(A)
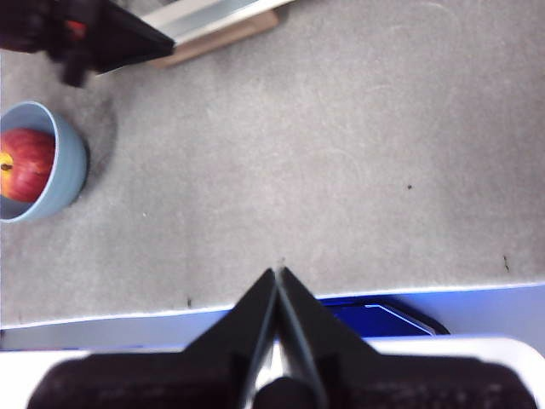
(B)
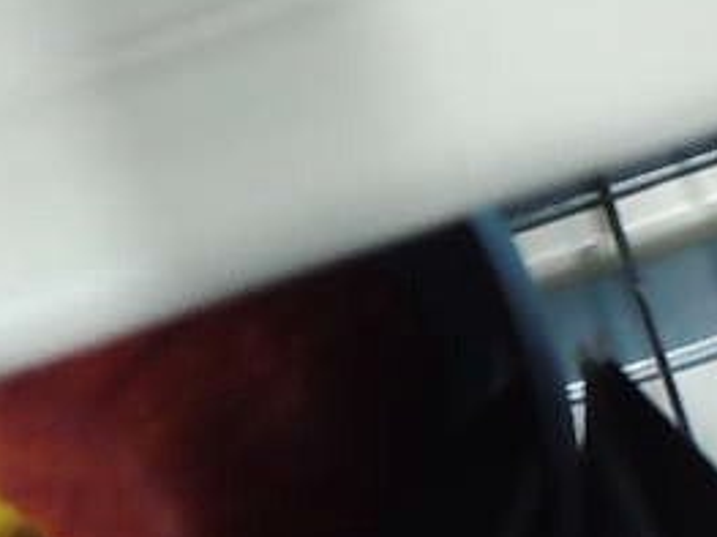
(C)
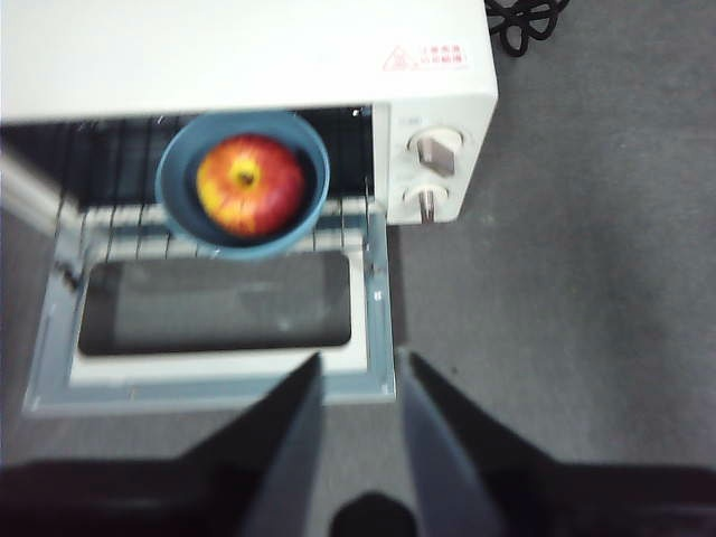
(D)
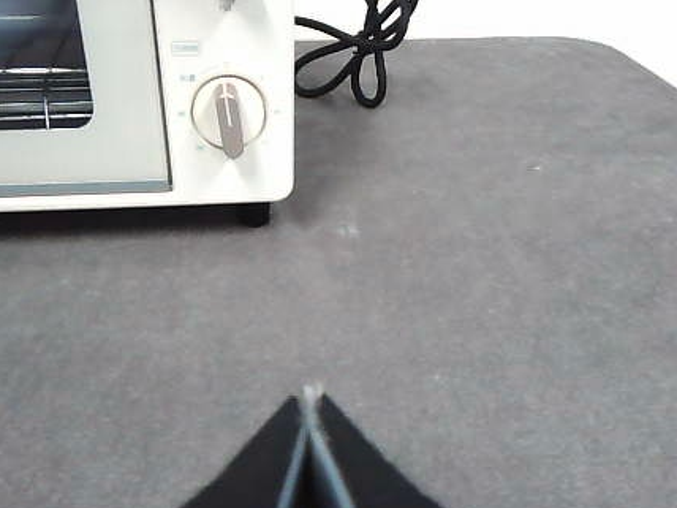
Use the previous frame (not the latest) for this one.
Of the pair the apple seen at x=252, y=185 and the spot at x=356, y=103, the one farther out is the apple seen at x=252, y=185.
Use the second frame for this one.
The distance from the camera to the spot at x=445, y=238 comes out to 12.3 cm.
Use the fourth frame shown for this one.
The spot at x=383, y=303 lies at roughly 35.9 cm from the camera.
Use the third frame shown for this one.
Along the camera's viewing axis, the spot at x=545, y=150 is 51.4 cm out.
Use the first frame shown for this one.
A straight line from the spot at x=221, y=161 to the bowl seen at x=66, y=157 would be 14.6 cm long.
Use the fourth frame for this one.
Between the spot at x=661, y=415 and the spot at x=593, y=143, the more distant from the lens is the spot at x=593, y=143.
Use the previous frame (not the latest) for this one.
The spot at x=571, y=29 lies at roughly 56.8 cm from the camera.
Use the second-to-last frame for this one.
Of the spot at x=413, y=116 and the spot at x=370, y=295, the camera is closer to the spot at x=413, y=116.
